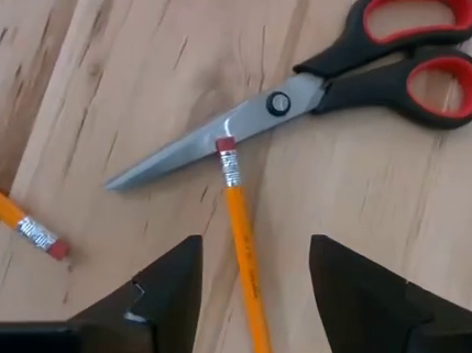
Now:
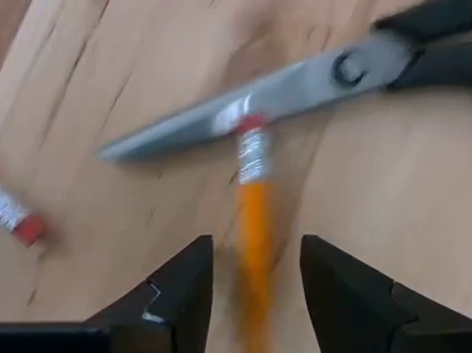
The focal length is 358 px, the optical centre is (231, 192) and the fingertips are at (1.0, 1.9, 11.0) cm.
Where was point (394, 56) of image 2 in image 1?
[312, 90]
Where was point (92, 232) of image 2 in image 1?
[105, 245]
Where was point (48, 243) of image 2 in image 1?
[74, 258]
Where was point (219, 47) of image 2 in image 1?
[183, 100]
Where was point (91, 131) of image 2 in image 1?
[97, 172]
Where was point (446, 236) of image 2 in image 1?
[376, 218]
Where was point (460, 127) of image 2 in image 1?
[373, 135]
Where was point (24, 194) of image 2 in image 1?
[53, 224]
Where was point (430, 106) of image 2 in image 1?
[347, 122]
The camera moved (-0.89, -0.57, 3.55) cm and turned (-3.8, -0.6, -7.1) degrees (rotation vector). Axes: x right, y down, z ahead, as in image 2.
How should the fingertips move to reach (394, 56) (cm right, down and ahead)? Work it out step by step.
In image 1: (312, 90)
Lens distortion: small
Corrected for the turn = (312, 90) rotated by (3.8, 0.6, 7.1) degrees = (331, 75)
Disparity in x = 331 - 394 = -63 px
Pixels from centre = 331 - 231 = 100 px
Depth = (focal length * move right - pixels from centre * move ahead) / disparity = (358 * (-0.89) - 100 * 3.55) / (-63) = (-318.62 - 355) / (-63) = -673.62 / (-63) = 10.7 cm
Right of the camera = (x - centre x) * depth / focal length = (394 - 231) * 10.7 / 358 = 4.9 cm
Down from the camera = (y - centre y) * depth / focal length = (56 - 192) * 10.7 / 358 = -4.1 cm
Offset = (right, down, depth) - fingertips = (4.9, -4.1, 10.7) - (1.0, 1.9, 11.0) = (3.9, -6.0, -0.3) cm
Between the fingers? no
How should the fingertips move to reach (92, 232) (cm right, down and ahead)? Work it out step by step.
In image 1: (105, 245)
Lens distortion: small
Corrected for the turn = (105, 245) rotated by (3.8, 0.6, 7.1) degrees = (106, 205)
Disparity in y = 205 - 232 = -27 px
Pixels from centre = 205 - 192 = 13 px
Depth = (focal length * move down - pixels from centre * move ahead) / disparity = (358 * (-0.57) - 13 * 3.55) / (-27) = (-204.06 - 46.15) / (-27) = -250.21 / (-27) = 9.3 cm
Right of the camera = (x - centre x) * depth / focal length = (92 - 231) * 9.3 / 358 = -3.6 cm
Down from the camera = (y - centre y) * depth / focal length = (232 - 192) * 9.3 / 358 = 1.0 cm
Offset = (right, down, depth) - fingertips = (-3.6, 1.0, 9.3) - (1.0, 1.9, 11.0) = (-4.6, -0.9, -1.7) cm
Between the fingers? maybe
